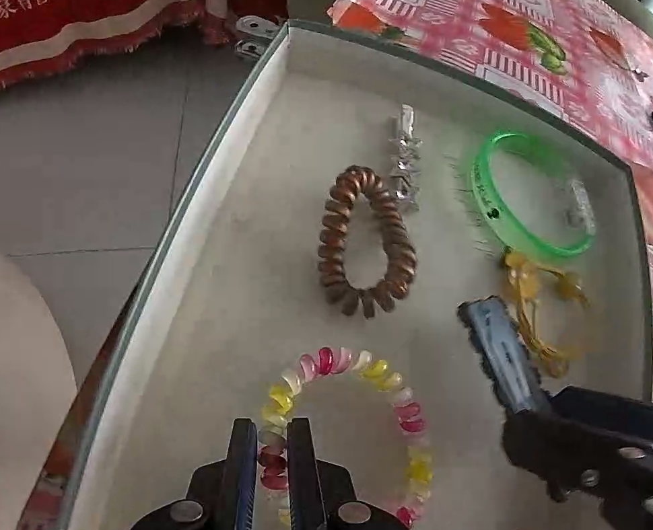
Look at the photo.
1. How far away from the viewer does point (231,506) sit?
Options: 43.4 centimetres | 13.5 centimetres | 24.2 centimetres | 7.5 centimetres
7.5 centimetres
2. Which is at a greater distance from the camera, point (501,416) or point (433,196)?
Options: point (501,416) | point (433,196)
point (433,196)
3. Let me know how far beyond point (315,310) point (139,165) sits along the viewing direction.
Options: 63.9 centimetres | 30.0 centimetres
63.9 centimetres
